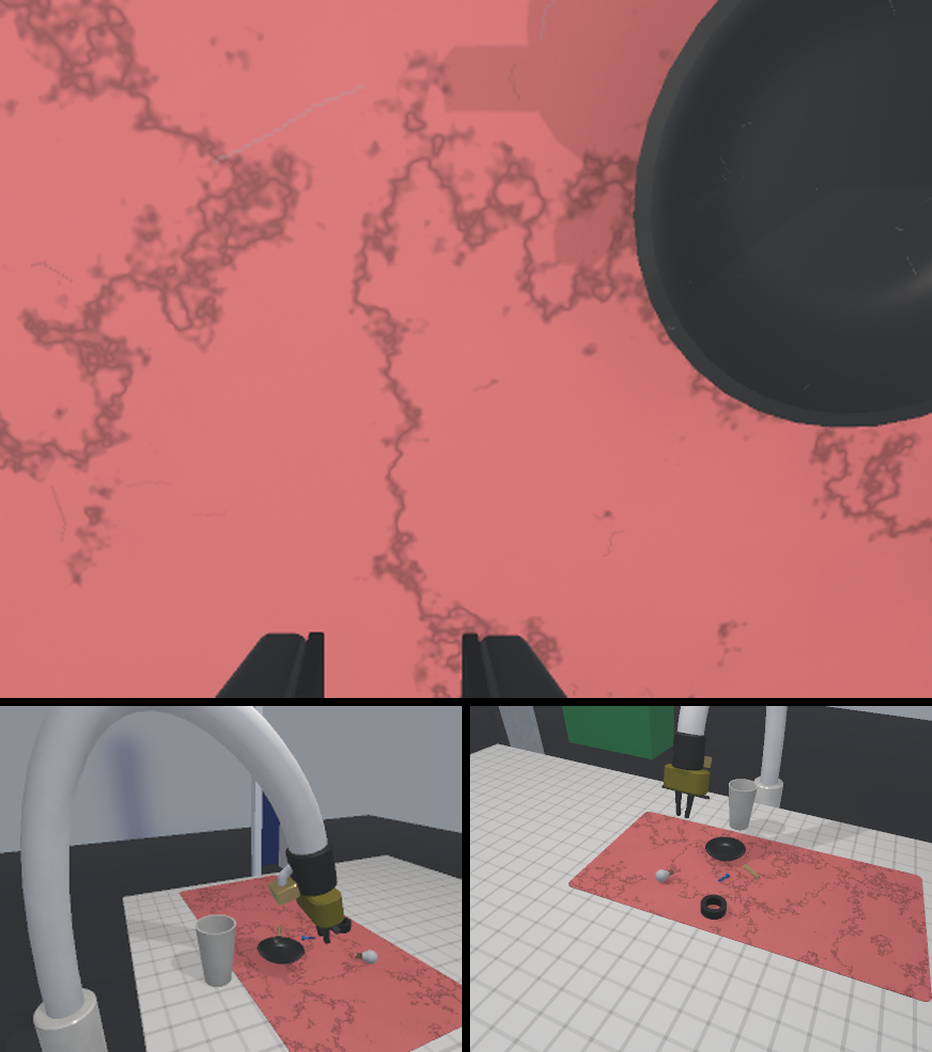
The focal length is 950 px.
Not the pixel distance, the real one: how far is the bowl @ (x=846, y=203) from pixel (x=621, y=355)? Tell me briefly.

~51 millimeters

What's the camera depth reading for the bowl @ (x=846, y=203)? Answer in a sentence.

I'd say 185 millimeters.

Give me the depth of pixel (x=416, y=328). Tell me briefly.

Roughly 187 millimeters from the viewpoint.

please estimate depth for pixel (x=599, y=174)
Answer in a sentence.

Its depth is about 181 millimeters.

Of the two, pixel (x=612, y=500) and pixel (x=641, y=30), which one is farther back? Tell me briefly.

Looks like pixel (x=612, y=500).

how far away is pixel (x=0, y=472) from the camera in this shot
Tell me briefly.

187 millimeters from the camera.

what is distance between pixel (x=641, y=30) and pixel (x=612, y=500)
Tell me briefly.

Around 97 millimeters, point to point.

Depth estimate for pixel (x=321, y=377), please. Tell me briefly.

Roughly 188 millimeters.

